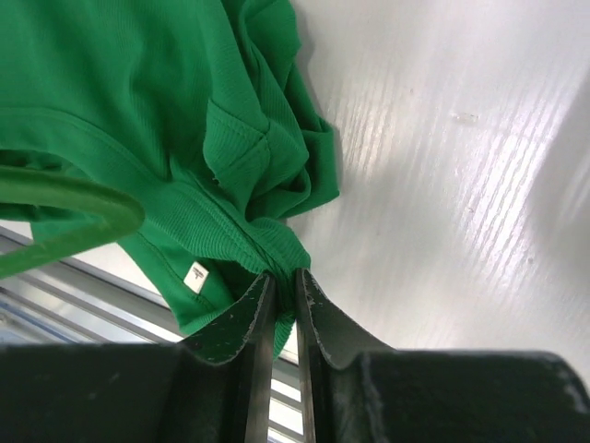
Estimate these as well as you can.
* **lens-to-pixel x=359, y=342 distance:** 7 cm
* **sensor-to-pixel x=447, y=220 distance:** 19 cm
* **pixel x=484, y=196 observed depth:** 18 cm
* **closest to lens, pixel x=460, y=316 or pixel x=102, y=273:** pixel x=460, y=316
* **real distance pixel x=484, y=196 to pixel x=102, y=273:** 29 cm
* **pixel x=309, y=233 range from camera:** 22 cm
* **distance pixel x=312, y=190 to pixel x=447, y=220:** 7 cm
* **d(pixel x=460, y=316, pixel x=309, y=233):** 10 cm
